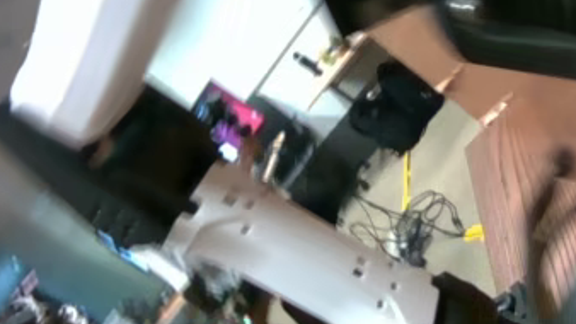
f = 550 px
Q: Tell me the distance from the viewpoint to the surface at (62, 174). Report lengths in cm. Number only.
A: 36.2
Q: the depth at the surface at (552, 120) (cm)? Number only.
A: 73.4
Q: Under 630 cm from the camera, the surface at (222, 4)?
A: Yes.
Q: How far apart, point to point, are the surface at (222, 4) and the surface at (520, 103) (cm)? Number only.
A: 333.4
